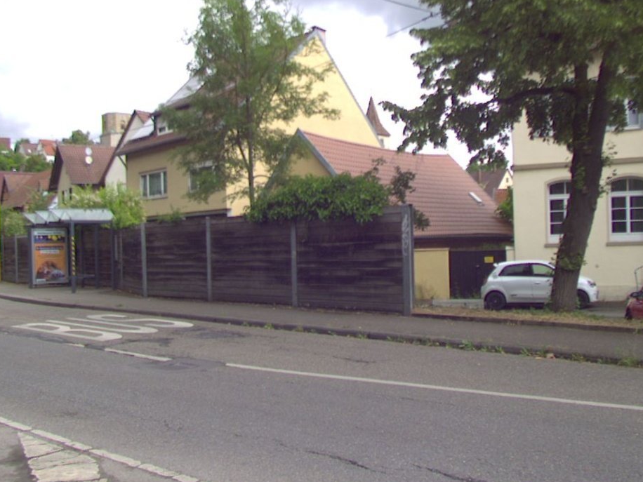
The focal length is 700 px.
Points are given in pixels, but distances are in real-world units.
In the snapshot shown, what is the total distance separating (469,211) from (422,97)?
20074mm

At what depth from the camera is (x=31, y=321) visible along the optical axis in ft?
52.1

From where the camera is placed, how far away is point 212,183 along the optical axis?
16616 millimetres

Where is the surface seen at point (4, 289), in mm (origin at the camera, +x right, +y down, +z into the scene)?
(-12594, 1867, 27158)

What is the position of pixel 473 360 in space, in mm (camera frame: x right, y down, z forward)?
(1972, 1525, 9223)

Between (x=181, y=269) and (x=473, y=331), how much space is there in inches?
370

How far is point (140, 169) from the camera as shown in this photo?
37890mm

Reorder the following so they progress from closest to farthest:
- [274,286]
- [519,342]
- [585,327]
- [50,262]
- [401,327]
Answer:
1. [519,342]
2. [585,327]
3. [401,327]
4. [274,286]
5. [50,262]

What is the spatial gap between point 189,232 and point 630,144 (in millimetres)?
15240

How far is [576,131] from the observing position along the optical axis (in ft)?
52.6

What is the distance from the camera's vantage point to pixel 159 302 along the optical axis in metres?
18.4

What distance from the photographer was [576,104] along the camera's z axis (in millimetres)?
14615

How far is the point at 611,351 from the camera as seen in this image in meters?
9.00

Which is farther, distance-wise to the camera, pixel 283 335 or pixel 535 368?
pixel 283 335

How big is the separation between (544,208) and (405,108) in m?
11.4

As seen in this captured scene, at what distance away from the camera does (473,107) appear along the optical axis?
15.7m

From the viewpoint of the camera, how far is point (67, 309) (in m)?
18.5

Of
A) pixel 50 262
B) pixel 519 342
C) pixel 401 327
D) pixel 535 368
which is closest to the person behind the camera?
pixel 535 368

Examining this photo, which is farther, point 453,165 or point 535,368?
point 453,165

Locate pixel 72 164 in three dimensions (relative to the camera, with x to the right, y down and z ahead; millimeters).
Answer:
(-20480, -6113, 56699)

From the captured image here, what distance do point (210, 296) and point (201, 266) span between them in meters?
0.83

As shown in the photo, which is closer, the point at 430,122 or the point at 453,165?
the point at 430,122

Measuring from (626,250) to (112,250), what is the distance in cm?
1719
